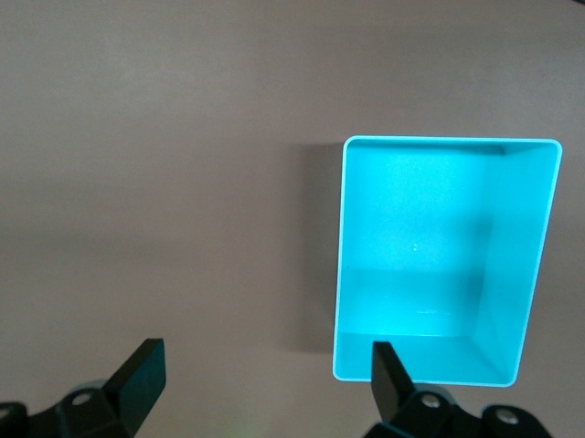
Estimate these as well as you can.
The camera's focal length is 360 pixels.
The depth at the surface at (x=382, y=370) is thirteen centimetres.
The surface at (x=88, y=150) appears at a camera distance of fifty-two centimetres.
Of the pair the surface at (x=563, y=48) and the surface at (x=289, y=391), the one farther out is the surface at (x=289, y=391).
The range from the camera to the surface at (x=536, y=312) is fifty-four centimetres.
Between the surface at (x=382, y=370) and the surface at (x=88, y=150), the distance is fifty-four centimetres.
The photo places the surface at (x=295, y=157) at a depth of fifty-one centimetres.
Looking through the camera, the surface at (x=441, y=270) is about fifty-two centimetres away.
